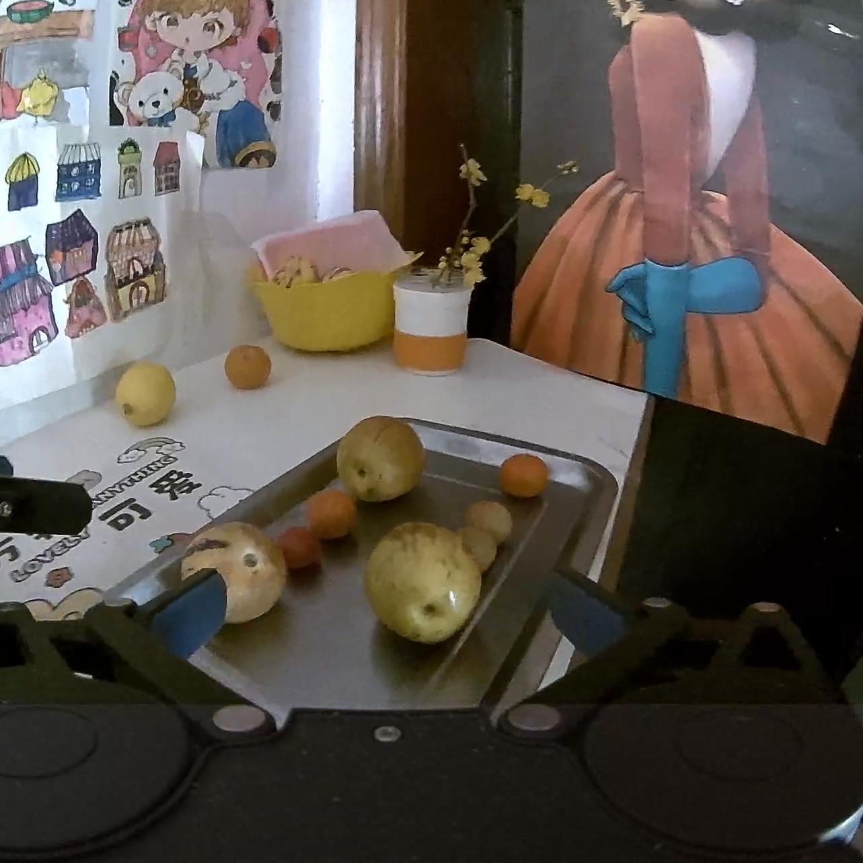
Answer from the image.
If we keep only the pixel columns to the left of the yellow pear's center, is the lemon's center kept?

Yes

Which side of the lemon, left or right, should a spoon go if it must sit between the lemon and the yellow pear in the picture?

Right

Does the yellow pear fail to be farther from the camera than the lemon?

Yes

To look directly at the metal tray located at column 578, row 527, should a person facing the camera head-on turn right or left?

Left

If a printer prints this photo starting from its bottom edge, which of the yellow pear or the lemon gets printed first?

The yellow pear

